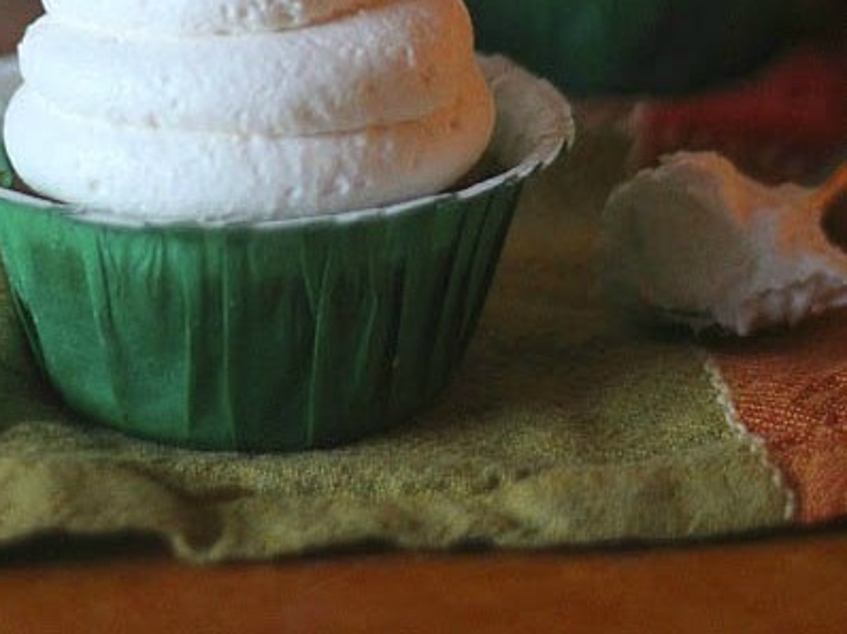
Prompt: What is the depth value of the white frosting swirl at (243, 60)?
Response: approx. 0.348 m

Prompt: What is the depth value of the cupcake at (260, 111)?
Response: approx. 0.346 m

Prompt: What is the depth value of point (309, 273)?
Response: approx. 0.350 m

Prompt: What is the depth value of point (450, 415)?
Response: approx. 0.367 m

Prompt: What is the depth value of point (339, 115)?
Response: approx. 0.348 m

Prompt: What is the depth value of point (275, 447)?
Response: approx. 0.359 m

